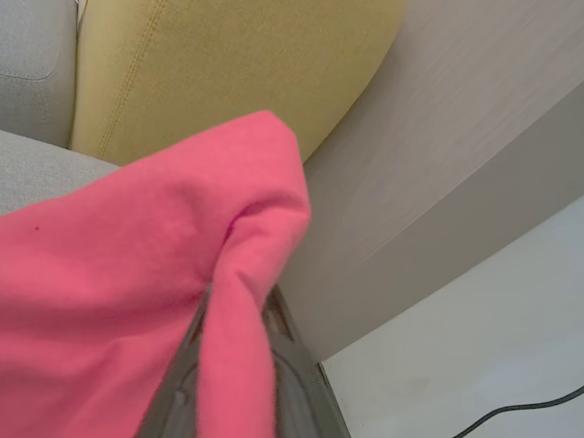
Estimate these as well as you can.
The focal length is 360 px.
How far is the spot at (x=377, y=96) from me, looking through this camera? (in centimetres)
52.9 centimeters.
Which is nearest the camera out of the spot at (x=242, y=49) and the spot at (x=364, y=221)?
The spot at (x=242, y=49).
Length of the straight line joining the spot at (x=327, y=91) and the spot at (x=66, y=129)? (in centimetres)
35.8 centimeters.
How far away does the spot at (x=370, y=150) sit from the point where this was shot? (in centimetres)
51.8 centimeters.
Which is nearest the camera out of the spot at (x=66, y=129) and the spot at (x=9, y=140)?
The spot at (x=9, y=140).
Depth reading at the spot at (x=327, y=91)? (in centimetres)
48.5 centimeters.
